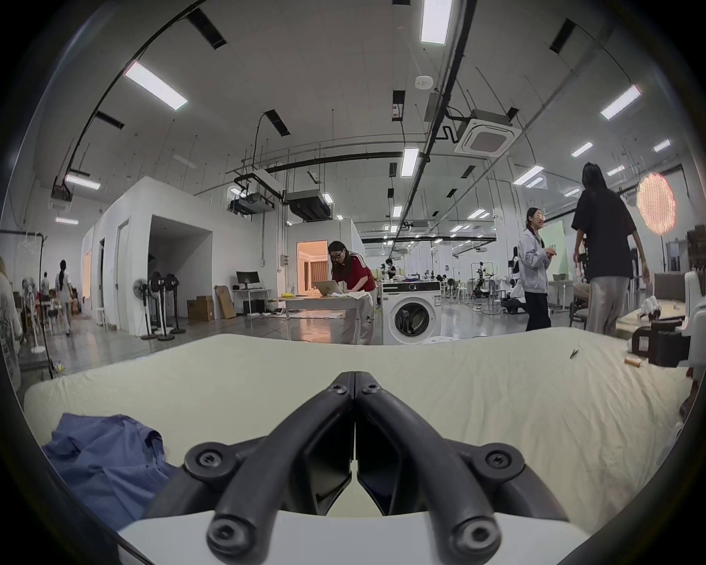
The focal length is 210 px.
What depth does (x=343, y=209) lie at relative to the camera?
8720 millimetres

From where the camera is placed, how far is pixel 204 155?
5.058m

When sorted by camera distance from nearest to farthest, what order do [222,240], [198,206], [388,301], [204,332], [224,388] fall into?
[224,388] < [388,301] < [204,332] < [198,206] < [222,240]

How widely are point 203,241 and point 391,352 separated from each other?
588.1cm

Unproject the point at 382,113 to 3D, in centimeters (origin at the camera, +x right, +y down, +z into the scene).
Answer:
(78.1, -455.7, 437.0)

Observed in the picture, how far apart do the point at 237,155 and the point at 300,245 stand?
4.050 metres

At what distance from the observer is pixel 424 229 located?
8.066m

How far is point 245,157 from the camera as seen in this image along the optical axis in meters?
5.738

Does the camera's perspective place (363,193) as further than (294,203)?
Yes

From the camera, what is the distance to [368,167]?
7.255m

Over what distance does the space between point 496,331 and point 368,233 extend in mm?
6826

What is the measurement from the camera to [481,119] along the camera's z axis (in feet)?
7.400

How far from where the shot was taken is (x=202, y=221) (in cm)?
422.9

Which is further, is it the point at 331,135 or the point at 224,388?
the point at 331,135

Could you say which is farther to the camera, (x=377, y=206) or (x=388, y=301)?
(x=377, y=206)

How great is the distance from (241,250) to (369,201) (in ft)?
18.339

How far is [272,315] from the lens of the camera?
5694mm

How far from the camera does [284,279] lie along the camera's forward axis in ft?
23.088

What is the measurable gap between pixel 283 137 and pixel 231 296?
5025mm

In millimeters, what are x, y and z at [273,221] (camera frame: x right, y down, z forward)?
(-2737, -2092, 6601)

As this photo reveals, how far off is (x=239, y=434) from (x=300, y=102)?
6020 millimetres

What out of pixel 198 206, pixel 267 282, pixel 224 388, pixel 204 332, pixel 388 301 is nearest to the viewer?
pixel 224 388

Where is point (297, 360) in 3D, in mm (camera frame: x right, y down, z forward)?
(-209, 288, 723)
